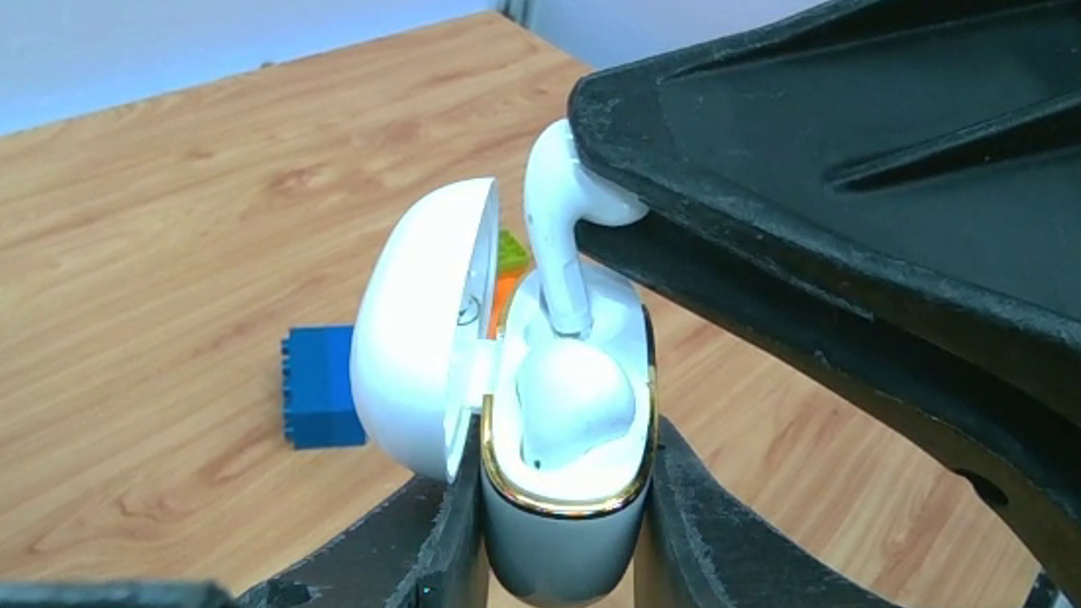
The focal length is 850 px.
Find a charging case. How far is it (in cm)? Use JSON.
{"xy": [436, 373], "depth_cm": 9.8}
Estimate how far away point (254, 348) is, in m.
0.51
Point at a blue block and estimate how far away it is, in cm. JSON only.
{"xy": [320, 420], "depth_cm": 44.9}
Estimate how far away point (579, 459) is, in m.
0.10
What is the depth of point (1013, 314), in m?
0.09
